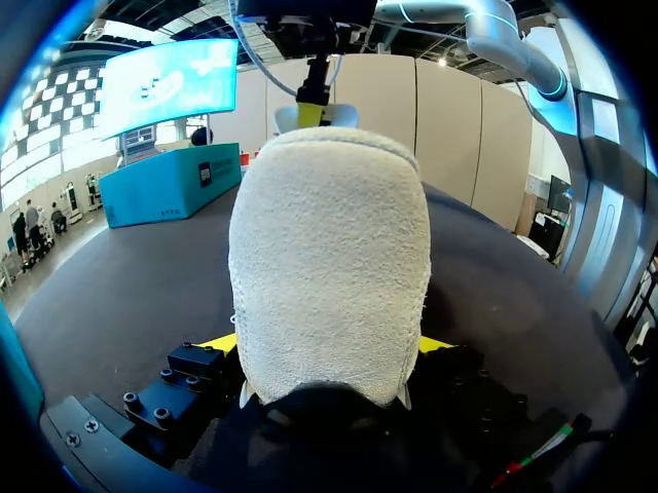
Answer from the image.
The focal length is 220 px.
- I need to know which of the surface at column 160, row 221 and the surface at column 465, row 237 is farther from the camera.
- The surface at column 160, row 221
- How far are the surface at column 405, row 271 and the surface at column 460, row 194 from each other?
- 2.587 m
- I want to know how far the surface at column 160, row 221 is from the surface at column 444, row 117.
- 2.443 m
